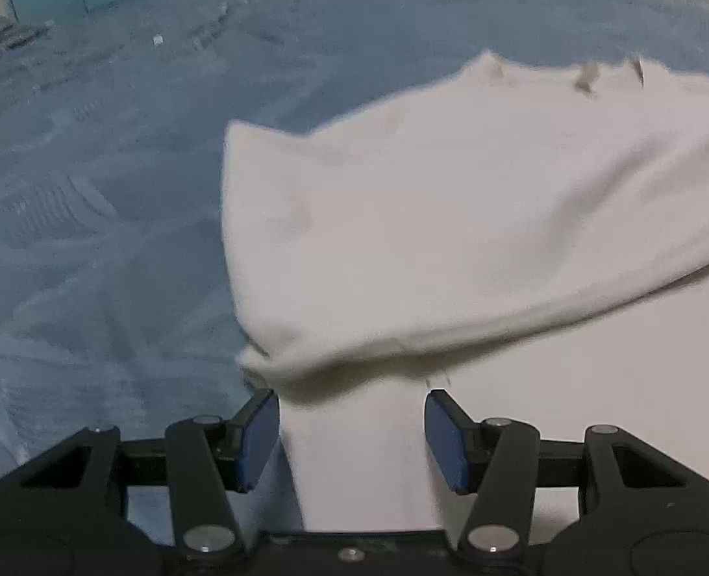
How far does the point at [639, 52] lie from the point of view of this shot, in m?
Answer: Roughly 0.40m.
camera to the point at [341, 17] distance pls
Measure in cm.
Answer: About 57cm from the camera.
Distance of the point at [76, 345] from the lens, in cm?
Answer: I'd say 22cm.
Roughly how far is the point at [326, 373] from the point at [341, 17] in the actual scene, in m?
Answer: It's about 0.55m.
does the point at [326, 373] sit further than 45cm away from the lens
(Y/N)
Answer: N
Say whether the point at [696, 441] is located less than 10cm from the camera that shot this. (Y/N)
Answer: N
